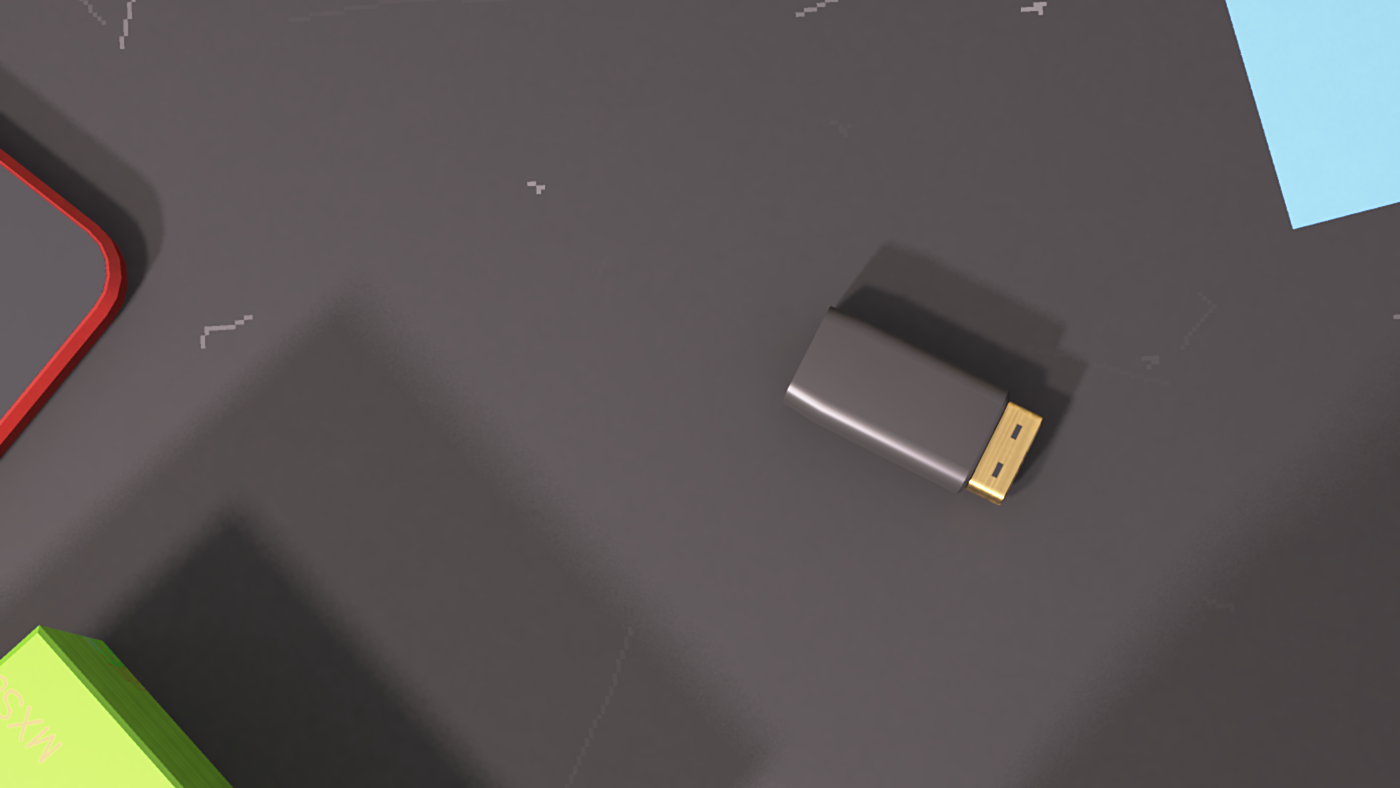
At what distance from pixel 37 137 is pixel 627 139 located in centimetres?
9.3

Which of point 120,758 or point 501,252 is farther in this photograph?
point 501,252

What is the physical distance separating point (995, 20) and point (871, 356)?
60 millimetres

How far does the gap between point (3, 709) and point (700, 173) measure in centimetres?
13.6

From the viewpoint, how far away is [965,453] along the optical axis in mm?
428

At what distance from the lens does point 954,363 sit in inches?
17.01

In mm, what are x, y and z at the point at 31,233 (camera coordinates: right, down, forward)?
(-103, -25, 435)

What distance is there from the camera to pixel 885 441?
42.9 cm

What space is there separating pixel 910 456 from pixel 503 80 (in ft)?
0.29

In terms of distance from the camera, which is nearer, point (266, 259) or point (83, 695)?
point (83, 695)

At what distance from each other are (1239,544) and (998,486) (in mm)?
40

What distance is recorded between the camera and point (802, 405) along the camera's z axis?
431mm

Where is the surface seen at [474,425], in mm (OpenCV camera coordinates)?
(-35, 5, 439)

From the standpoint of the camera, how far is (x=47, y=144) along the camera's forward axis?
17.54 inches

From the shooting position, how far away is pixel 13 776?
1.274 feet

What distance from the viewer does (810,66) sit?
1.468ft

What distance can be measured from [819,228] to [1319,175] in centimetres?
7.9

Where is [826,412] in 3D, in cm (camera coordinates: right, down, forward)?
(1.9, 0.3, 43.0)

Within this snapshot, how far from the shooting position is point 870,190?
17.50 inches

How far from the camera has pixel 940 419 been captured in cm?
42.9
